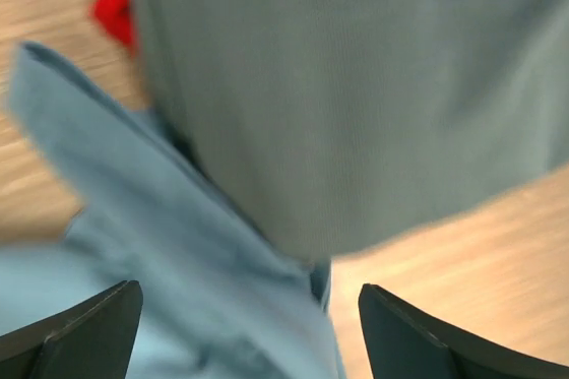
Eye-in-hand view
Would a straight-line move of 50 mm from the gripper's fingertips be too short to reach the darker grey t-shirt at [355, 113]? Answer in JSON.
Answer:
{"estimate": true}
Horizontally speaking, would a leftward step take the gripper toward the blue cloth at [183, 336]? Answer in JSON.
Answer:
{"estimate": true}
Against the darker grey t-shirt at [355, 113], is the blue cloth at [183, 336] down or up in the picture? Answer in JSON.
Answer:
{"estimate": "down"}
